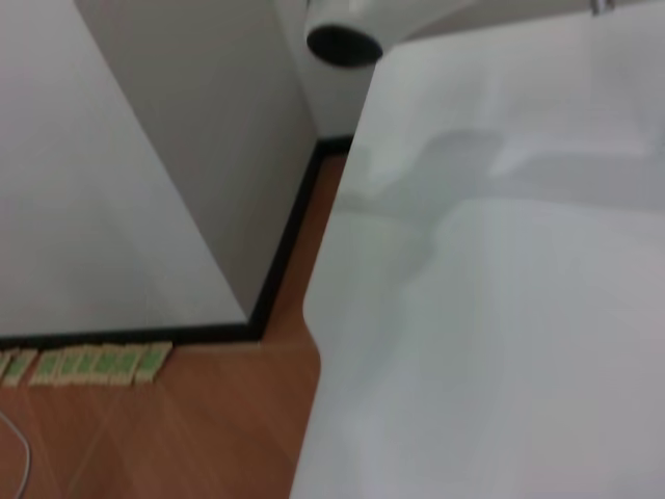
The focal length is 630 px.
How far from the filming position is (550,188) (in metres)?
0.431

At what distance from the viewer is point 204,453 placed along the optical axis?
50.58 inches

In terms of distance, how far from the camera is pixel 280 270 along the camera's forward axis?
1.635m

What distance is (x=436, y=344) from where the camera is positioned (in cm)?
35.5

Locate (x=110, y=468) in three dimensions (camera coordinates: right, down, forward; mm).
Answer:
(-481, 457, 1336)

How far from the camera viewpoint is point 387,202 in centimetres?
47.2

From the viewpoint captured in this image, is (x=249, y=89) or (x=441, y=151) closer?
(x=441, y=151)

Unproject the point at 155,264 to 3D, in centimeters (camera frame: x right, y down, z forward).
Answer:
(-40.8, 3.0, 140.0)

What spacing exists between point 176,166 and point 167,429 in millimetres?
565

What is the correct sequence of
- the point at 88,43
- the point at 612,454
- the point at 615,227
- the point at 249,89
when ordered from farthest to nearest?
the point at 249,89, the point at 88,43, the point at 615,227, the point at 612,454

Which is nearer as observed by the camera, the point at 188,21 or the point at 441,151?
the point at 441,151

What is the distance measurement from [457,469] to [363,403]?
63 mm

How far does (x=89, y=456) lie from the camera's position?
137.3 cm

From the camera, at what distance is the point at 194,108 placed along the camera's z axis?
1322 mm

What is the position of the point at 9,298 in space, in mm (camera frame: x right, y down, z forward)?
(-828, 120, 1595)

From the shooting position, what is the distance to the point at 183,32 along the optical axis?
4.262ft

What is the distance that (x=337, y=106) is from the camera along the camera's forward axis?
6.240 feet

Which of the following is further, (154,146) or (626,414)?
(154,146)

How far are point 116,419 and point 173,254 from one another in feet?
1.328

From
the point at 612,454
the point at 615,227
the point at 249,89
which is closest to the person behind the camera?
the point at 612,454

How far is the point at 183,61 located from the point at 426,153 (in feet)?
3.047

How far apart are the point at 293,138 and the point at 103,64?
792 mm

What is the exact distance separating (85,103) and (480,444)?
103.8cm
